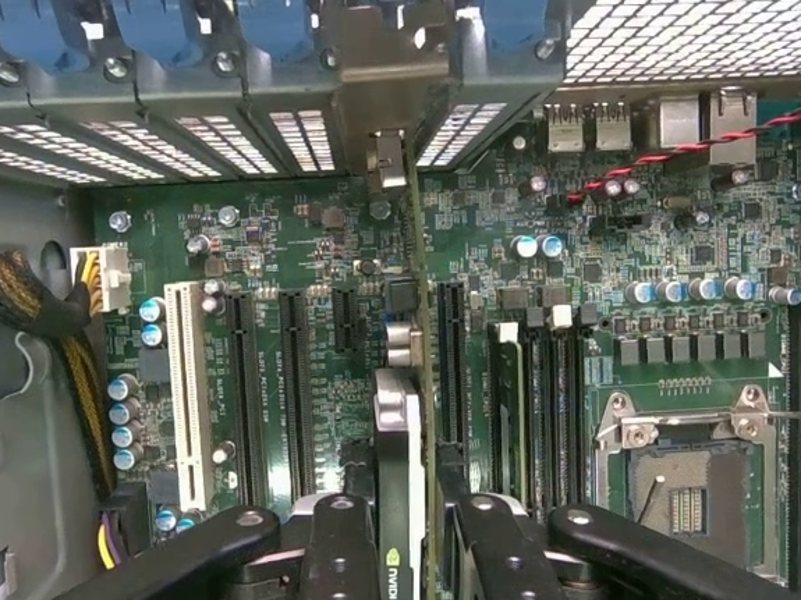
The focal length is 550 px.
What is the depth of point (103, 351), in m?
0.211
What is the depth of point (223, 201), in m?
0.212
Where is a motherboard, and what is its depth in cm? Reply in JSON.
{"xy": [609, 359], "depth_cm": 22.0}
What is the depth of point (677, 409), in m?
0.222
